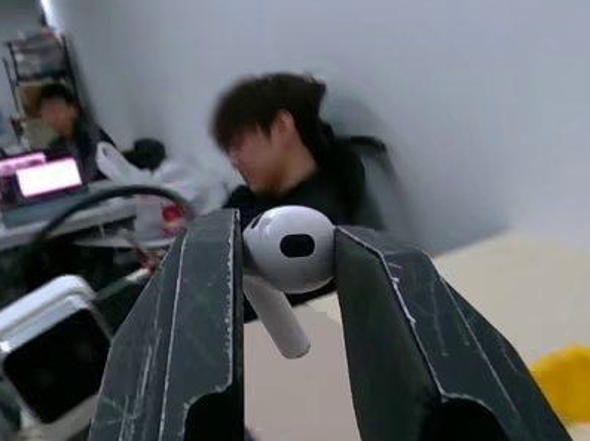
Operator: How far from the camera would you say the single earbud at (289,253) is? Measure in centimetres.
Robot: 10.2cm
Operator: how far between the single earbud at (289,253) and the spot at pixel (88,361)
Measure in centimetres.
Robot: 17.0cm
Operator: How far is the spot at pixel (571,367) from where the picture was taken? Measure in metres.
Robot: 0.483m
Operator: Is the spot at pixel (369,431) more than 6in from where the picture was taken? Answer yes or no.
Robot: no
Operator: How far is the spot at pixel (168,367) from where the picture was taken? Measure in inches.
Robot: 2.4in
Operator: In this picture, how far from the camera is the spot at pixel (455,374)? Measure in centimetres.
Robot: 6.5cm
